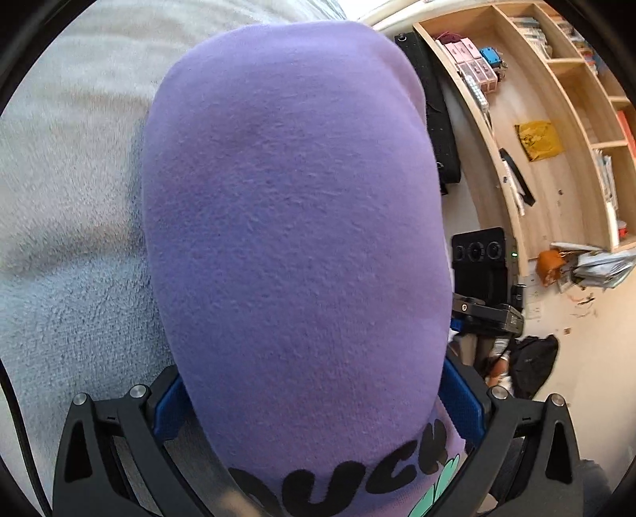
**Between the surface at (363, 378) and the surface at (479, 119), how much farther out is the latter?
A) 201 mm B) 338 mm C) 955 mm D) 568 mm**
D)

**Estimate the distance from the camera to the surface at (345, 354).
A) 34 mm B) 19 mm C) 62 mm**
C)

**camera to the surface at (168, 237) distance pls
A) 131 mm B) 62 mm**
B)

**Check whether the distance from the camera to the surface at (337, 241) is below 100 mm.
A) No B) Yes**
B)

